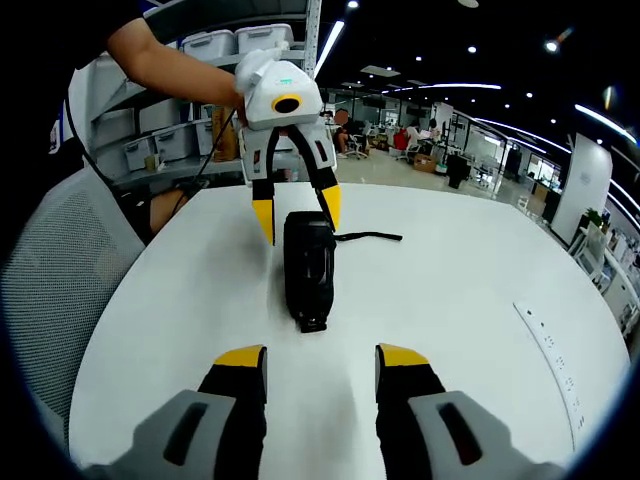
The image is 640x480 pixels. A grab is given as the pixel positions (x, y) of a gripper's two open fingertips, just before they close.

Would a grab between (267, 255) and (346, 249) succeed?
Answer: Yes

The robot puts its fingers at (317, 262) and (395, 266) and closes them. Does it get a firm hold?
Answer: No

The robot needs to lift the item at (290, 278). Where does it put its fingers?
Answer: [[271, 262], [347, 261]]

